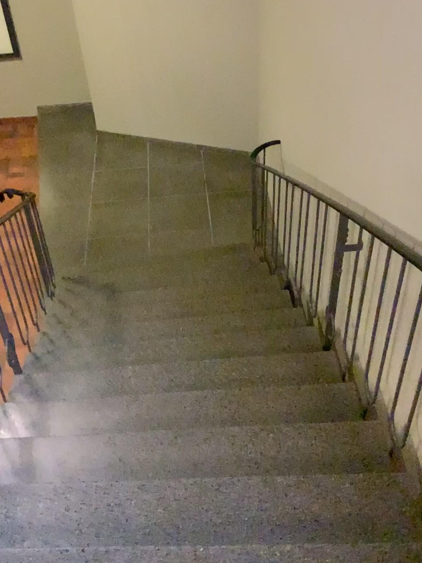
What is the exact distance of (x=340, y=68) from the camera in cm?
316

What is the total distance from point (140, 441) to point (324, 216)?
1582mm

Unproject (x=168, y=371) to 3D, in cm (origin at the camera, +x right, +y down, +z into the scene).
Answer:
(-21, 45, 333)

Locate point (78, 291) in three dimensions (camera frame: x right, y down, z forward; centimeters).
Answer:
(-96, 7, 475)

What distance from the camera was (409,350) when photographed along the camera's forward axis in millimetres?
2369

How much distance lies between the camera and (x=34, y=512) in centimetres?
226

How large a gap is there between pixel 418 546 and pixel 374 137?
1.48m

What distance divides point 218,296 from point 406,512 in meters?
2.39

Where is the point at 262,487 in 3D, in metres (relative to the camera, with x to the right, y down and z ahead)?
(0.18, 0.71, 2.37)

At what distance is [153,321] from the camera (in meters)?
4.06

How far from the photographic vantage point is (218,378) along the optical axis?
322 cm

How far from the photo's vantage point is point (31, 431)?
9.17 feet

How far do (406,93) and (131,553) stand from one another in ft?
5.67

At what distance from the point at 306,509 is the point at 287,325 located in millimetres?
1664

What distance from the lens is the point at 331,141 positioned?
135 inches

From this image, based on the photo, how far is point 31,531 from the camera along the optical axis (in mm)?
2170

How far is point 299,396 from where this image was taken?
2983 mm
